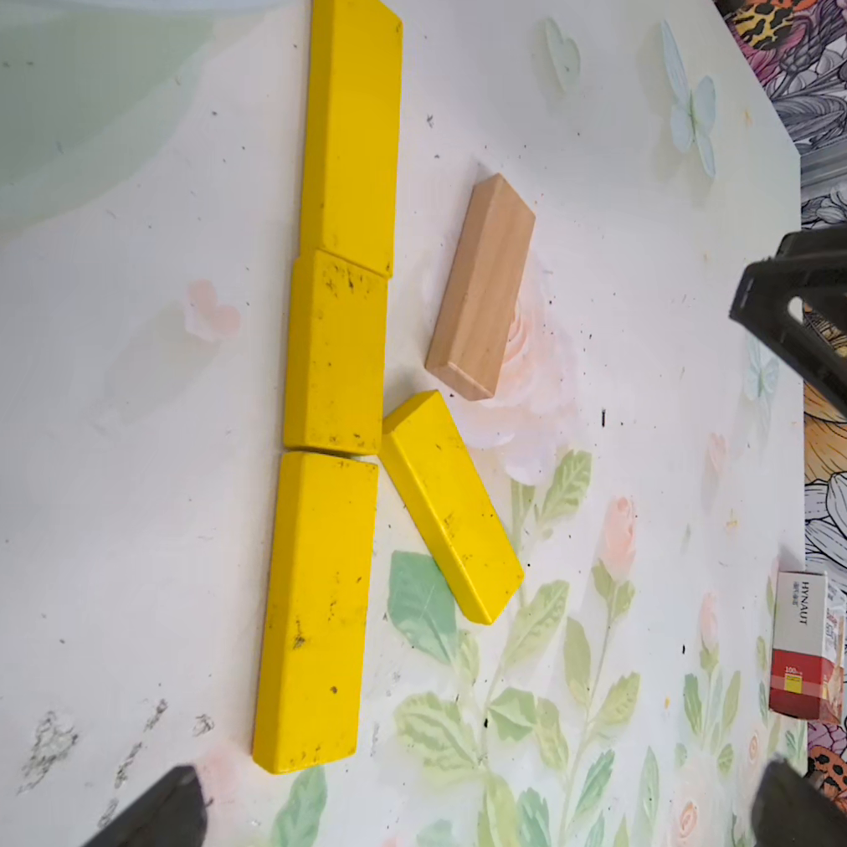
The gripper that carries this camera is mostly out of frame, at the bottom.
How far ahead of your fingertips is the straight stem at (x=331, y=359), counting only the way the gripper faces (centimetres)? Return JSON.
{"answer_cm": 11.2}
how much left or right till im lined up with the straight stem at (x=331, y=359)
Measure in centimetres. Return JSON. Count right as positive.
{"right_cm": -4.9}
In image space from the wrist cam, does the gripper go up or down toward the straight stem at (x=331, y=359)? Return JSON.
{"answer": "up"}
